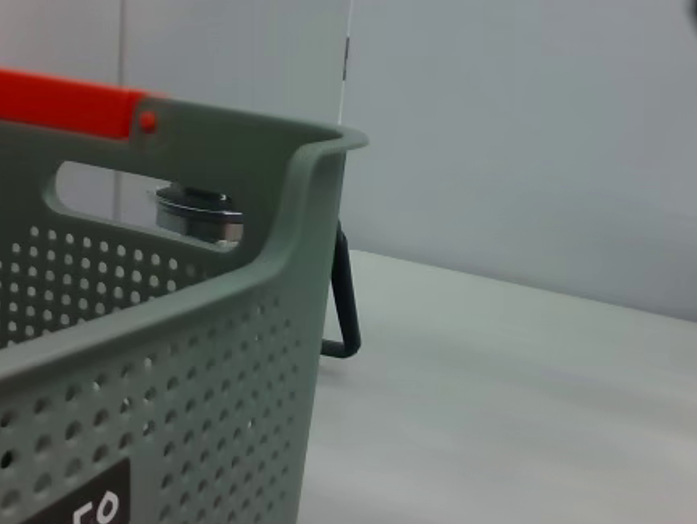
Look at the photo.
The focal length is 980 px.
Q: distance camera point column 362, row 91
[centimeters] No need to be exact.
A: 97 cm
Q: What's the distance to point column 305, row 278 from the camera position, in centimeters? No need to be exact.
A: 35 cm
Q: what depth is point column 464, row 461 at
[centimeters] No need to be exact.
A: 55 cm
Q: what is distance of point column 504, row 152 to the camera
[centimeters] No need to be exact.
A: 92 cm
Q: How far away from the viewer does point column 119, row 410 sit, in centimeters? No need to be exact.
A: 26 cm
